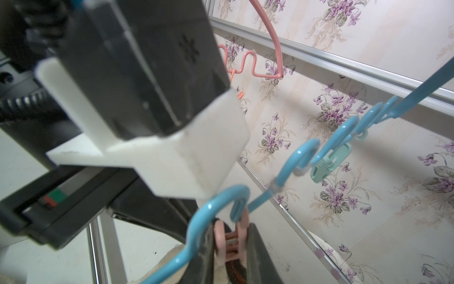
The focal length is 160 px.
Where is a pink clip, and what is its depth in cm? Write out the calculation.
Location: (238, 243)
Opposite edges: (214, 238), (247, 235)
Apparent size = sqrt((247 - 214)^2 + (238 - 235)^2) = 33 px
Physical size: about 1.6 cm
Distance from the camera = focal length * physical size / apparent size = 160 * 1.6 / 33 = 7.8 cm
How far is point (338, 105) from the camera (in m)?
0.410
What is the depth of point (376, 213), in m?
0.376
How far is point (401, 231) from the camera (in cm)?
34.6
